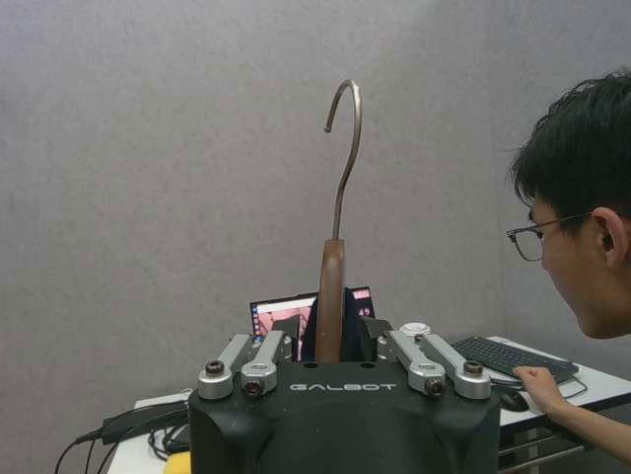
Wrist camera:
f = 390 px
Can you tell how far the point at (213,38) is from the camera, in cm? Somewhere near 92.4 centimetres.
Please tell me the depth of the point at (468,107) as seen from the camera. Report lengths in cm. Around 112.4 centimetres.
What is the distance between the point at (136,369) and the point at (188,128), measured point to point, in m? 0.584 metres or so.
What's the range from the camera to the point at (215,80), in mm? Depth: 928 millimetres.
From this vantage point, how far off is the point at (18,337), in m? Its depth is about 0.838 metres.
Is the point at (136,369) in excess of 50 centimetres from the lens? yes
